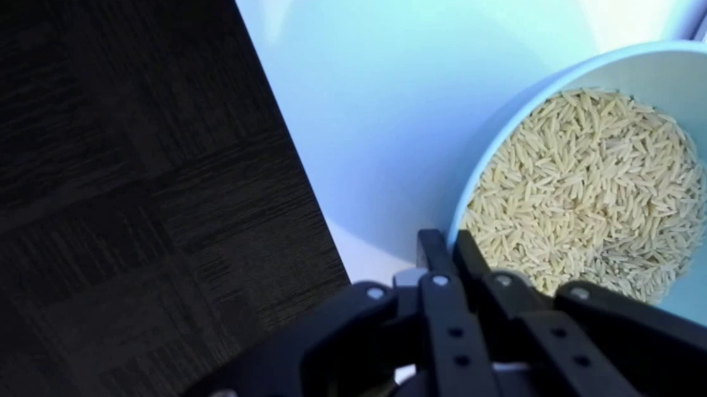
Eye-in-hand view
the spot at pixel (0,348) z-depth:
0.847 m
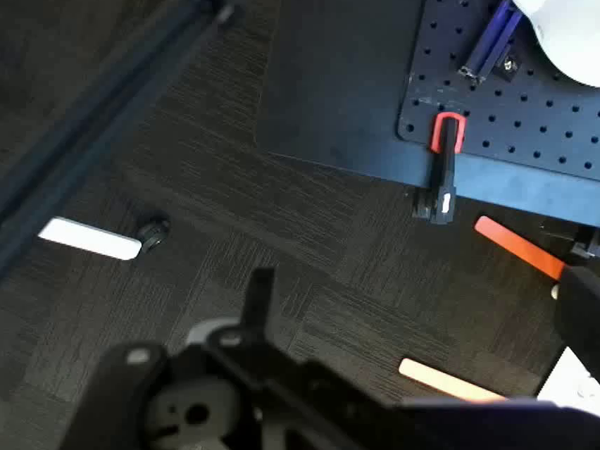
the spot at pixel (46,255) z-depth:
1.358 m
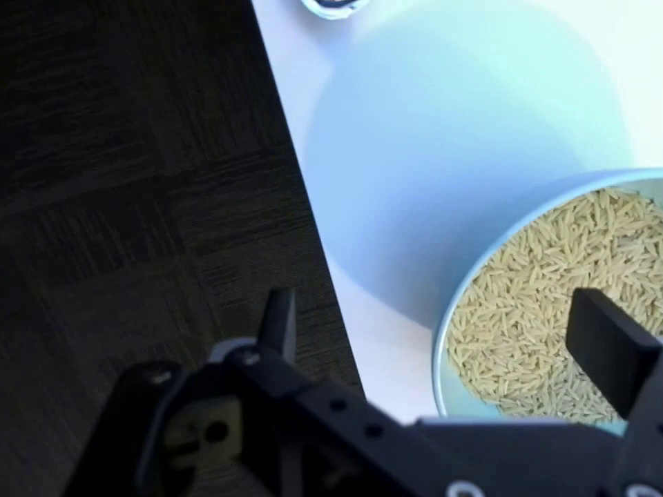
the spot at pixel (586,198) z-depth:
0.248 m
